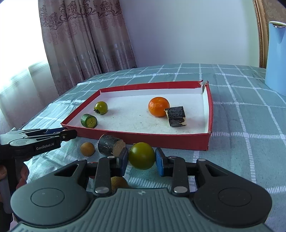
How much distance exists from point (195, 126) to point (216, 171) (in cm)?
16.7

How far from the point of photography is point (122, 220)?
39mm

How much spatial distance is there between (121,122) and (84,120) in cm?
8.3

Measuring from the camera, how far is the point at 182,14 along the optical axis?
2.630 feet

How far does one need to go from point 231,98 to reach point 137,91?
25.4 centimetres

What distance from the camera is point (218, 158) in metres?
0.164

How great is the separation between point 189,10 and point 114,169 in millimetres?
1176

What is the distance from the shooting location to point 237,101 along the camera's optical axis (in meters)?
0.259

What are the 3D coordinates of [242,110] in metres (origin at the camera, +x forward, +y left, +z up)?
(0.229, -0.215, 0.018)

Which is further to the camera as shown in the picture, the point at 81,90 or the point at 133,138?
the point at 81,90

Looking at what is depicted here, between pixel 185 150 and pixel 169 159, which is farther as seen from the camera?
pixel 185 150

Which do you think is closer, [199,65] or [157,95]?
[157,95]

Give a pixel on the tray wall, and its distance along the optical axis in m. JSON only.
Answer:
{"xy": [160, 139], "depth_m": 0.191}

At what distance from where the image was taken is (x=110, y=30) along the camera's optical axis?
1082 mm

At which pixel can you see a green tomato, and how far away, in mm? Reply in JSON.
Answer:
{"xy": [141, 155], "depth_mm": 131}

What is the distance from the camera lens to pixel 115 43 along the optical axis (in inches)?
46.41

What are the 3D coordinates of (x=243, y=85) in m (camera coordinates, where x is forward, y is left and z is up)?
(0.320, -0.314, 0.108)

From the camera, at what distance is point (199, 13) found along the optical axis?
71.6cm

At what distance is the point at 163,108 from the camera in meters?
0.261
